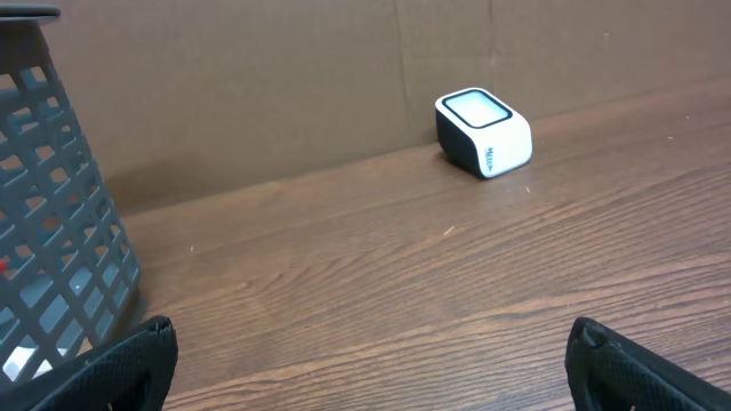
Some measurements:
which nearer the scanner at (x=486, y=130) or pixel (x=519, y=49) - The scanner at (x=486, y=130).
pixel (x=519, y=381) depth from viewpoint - 0.251 metres.
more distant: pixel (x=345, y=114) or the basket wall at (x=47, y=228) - Pixel (x=345, y=114).
